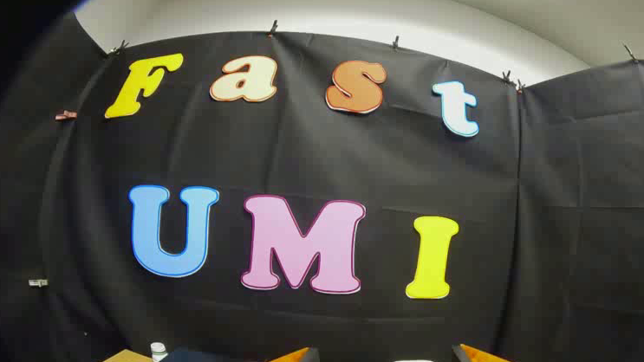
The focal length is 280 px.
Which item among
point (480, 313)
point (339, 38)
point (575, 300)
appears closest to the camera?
point (575, 300)

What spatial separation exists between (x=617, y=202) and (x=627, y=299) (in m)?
0.374

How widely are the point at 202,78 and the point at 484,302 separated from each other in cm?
142.5

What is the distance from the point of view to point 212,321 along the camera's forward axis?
748 millimetres

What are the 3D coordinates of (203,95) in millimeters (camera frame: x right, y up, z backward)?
(-433, 358, -911)

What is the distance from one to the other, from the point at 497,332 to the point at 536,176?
762 millimetres

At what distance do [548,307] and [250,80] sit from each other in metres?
1.430

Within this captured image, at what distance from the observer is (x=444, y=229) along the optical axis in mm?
884

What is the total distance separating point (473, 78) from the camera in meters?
1.042

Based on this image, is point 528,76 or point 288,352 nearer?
point 288,352

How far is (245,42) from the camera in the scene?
97.6 centimetres

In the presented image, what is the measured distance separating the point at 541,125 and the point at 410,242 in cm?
81.9

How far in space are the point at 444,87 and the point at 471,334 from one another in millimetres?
1121

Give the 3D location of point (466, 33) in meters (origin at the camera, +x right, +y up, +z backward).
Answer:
(0.639, 0.903, -1.118)

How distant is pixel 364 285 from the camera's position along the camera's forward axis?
0.816 meters

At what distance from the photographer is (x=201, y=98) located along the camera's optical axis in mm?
908

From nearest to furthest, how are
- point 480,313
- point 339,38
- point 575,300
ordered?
point 575,300 < point 480,313 < point 339,38

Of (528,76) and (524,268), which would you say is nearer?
(524,268)

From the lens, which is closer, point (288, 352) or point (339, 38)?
point (288, 352)

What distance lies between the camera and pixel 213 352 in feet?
2.363

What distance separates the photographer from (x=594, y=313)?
493 mm

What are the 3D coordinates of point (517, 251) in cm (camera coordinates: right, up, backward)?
(76.1, -29.8, -89.3)

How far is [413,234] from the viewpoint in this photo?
87.0 cm
